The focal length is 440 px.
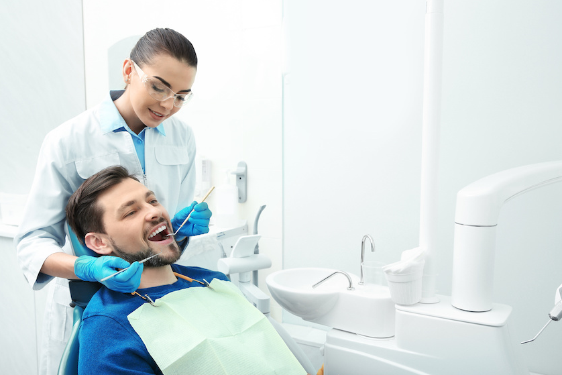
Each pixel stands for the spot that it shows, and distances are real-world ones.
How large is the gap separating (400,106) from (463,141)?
1.01 ft

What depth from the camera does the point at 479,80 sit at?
178 cm

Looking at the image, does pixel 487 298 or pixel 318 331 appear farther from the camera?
pixel 318 331

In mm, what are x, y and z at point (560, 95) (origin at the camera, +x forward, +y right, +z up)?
(1652, 1068, 350)

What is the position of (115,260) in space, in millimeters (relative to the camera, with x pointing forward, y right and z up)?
(1025, -387, -171)

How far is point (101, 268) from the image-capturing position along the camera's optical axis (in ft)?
3.32

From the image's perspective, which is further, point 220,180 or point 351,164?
point 220,180

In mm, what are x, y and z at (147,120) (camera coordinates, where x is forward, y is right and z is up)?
(1312, -400, 200)

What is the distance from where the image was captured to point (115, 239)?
1179mm

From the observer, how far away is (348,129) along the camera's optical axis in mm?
2062

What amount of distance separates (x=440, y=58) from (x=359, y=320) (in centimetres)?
86

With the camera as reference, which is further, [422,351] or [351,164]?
[351,164]

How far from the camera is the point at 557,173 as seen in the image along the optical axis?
4.22 feet

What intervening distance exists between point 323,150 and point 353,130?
0.18m

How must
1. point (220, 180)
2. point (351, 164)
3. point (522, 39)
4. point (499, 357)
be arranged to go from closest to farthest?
point (499, 357) < point (522, 39) < point (351, 164) < point (220, 180)

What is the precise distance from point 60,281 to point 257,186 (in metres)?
1.19

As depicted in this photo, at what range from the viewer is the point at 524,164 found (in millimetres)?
1722

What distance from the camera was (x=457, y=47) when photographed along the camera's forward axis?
180cm

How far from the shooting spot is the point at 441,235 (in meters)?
1.88

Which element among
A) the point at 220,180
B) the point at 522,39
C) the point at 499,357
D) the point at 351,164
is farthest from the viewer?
the point at 220,180

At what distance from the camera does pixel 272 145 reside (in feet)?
7.50

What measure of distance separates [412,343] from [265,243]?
1.17 metres

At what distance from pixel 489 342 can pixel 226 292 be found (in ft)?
2.48
